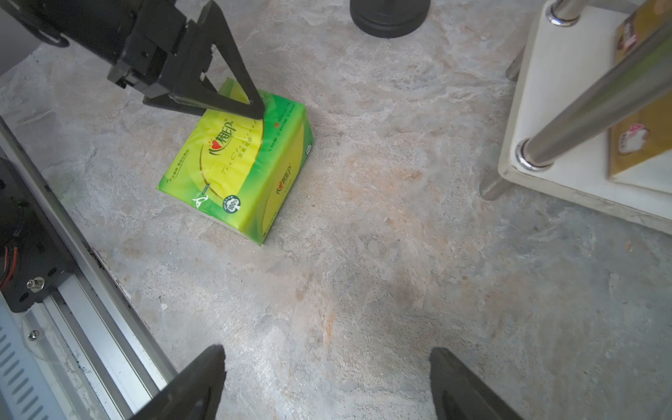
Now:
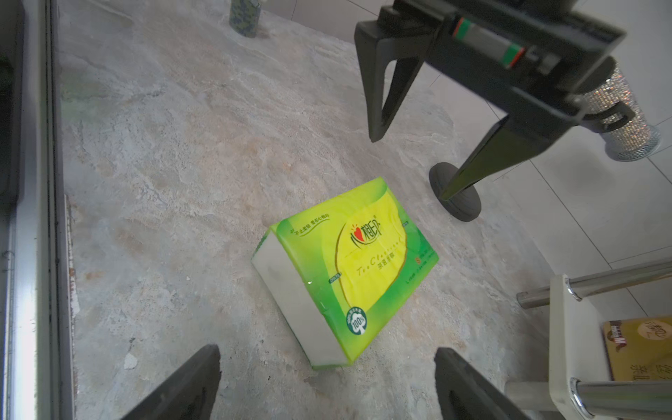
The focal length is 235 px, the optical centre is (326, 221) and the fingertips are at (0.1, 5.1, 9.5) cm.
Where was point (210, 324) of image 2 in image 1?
[194, 270]
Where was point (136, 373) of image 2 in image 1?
[169, 310]
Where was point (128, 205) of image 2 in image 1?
[120, 233]
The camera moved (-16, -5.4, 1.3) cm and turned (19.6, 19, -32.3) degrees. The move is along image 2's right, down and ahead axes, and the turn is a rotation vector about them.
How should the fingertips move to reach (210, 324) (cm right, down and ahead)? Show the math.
Same point in image 1: (194, 270)
Lens distortion: small
With the camera's turn undone = (194, 270) rotated by (-19.6, -19, 32.3) degrees = (7, 244)
Shift in x = 7 - 210 = -203 px
Pixels from centre = 7 - 326 = -319 px
Depth = (focal length * move right - pixels from centre * move ahead) / shift = (235 * (-16) - (-319) * 1.3) / (-203) = (-3760 - (-414.7)) / (-203) = -3345.3 / (-203) = 16.5 cm
Right of the camera: about -8.1 cm
Down from the camera: about 6.7 cm
Offset = (right, down, depth) - fingertips = (-8.1, 6.7, 16.5) - (0.1, 5.1, 9.5) = (-8.2, 1.6, 7.0) cm
Is that point where the fingertips would close? no
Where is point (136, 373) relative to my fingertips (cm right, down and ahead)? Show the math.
Same point in image 1: (169, 310)
Lens distortion: small
With the camera's turn undone = (169, 310) rotated by (-19.6, -19, 32.3) degrees = (-105, 277)
Shift in x = -105 - 136 = -241 px
Pixels from centre = -105 - 326 = -431 px
Depth = (focal length * move right - pixels from centre * move ahead) / shift = (235 * (-16) - (-431) * 1.3) / (-241) = (-3760 - (-560.3)) / (-241) = -3199.7 / (-241) = 13.3 cm
Right of the camera: about -10.7 cm
Down from the camera: about 8.0 cm
Offset = (right, down, depth) - fingertips = (-10.7, 8.0, 13.3) - (0.1, 5.1, 9.5) = (-10.8, 2.9, 3.8) cm
Is that point where the fingertips would close? no
